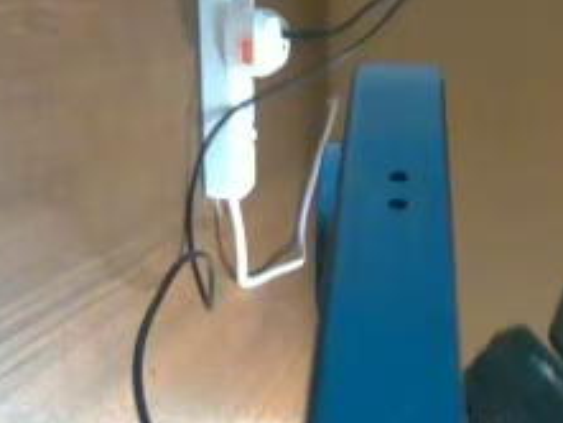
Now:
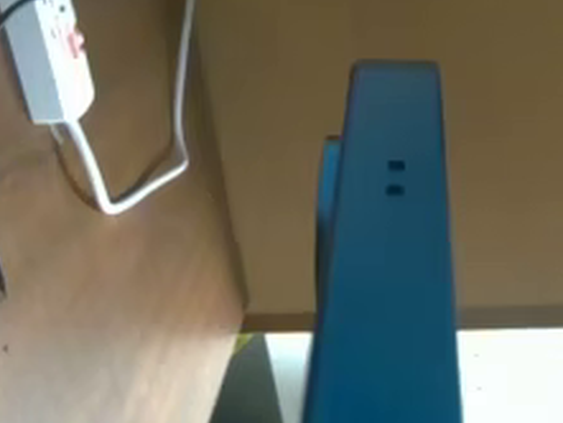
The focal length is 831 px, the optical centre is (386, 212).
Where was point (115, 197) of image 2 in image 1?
[250, 272]
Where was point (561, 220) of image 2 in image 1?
out of view
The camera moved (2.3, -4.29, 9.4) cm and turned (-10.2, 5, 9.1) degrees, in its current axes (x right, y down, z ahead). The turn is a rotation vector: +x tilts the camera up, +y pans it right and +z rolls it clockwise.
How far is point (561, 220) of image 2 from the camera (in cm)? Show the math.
In image 1: out of view, so can't triangulate
Depth ~ 98.8 cm
